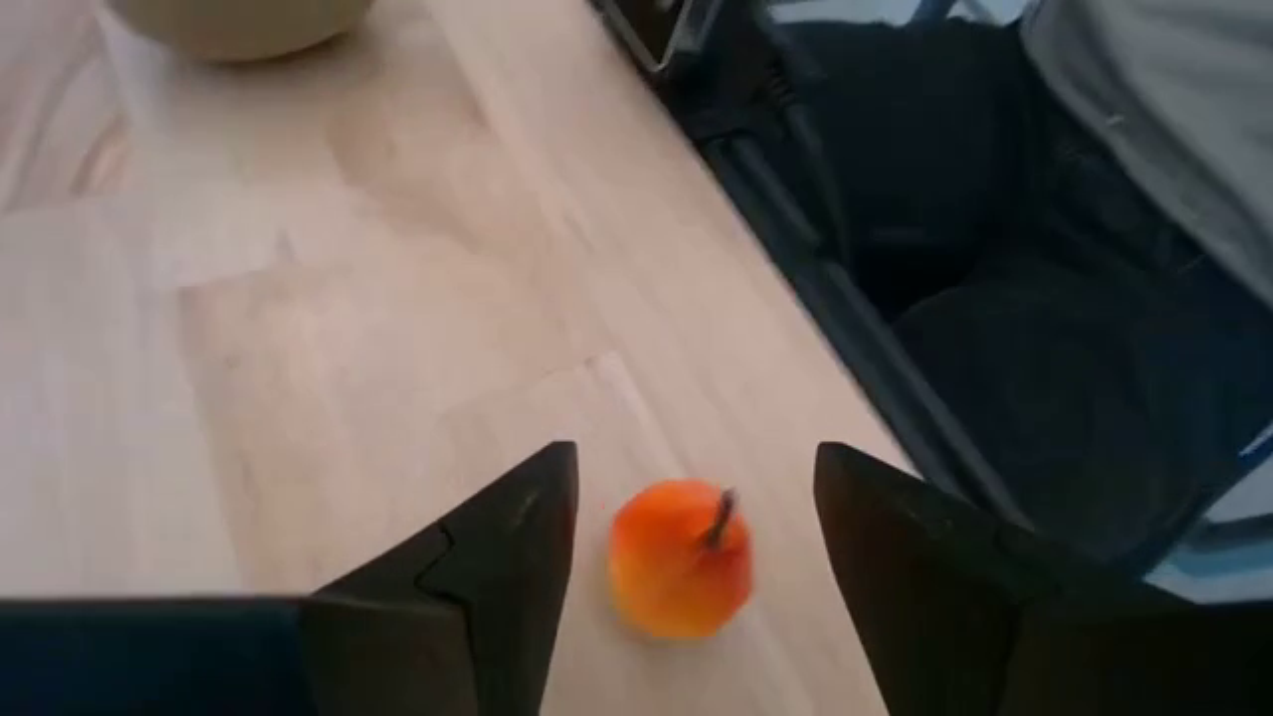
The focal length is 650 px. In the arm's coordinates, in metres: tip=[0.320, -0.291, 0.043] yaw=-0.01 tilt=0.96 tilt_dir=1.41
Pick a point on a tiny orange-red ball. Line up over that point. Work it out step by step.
Tiny orange-red ball: at (681, 561)
Where the gripper would land: (677, 511)
Gap right in the picture ≈ 0.001 m
Gap up in the picture ≈ -0.009 m
Picture right, in the arm's axes = (cos(yaw), sin(yaw)) = (cos(-0.01), sin(-0.01)) = (1.000, -0.010)
Picture up, in the arm's axes = (-sin(yaw), cos(yaw)) = (0.010, 1.000)
Move = gap right × picture right + gap up × picture up = 0.001 × (1.000, -0.010) + (-0.009) × (0.010, 1.000) = (0.001, -0.009) m
New position = tip + move = (0.320, -0.291) + (0.001, -0.009) = (0.321, -0.300) m
Length of the move = √(0.001² + (-0.009)²) = 0.009 m
Lined up before the move (within 0.02 m)? 0.009 < 0.02, so yes
